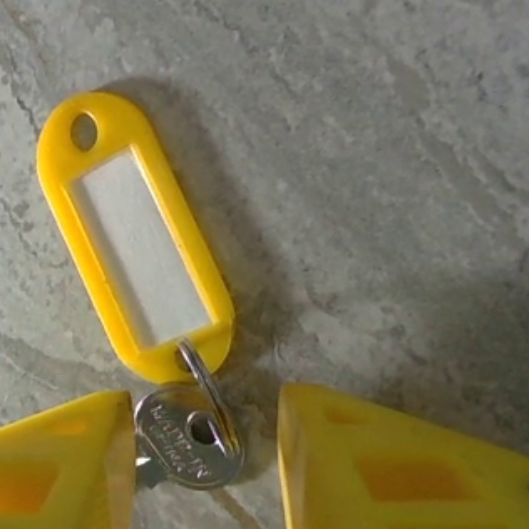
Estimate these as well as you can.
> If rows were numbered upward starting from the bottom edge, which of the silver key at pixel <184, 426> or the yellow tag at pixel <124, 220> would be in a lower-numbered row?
the silver key
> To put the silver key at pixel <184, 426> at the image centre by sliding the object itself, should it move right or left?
right
